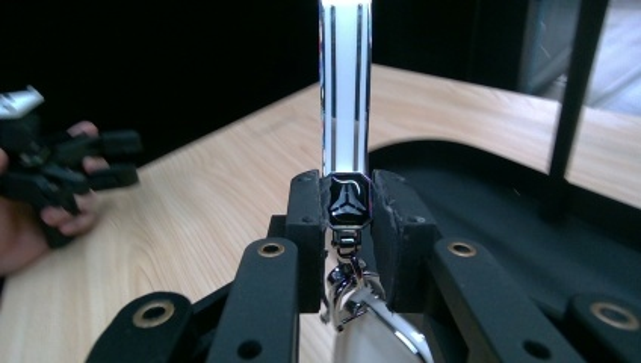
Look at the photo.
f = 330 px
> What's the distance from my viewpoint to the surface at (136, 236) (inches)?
14.0 inches
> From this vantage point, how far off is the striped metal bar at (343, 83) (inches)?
3.8 inches
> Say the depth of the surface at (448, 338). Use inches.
2.7 inches
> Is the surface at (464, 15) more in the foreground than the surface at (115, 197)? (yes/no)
no
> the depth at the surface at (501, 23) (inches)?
48.7 inches
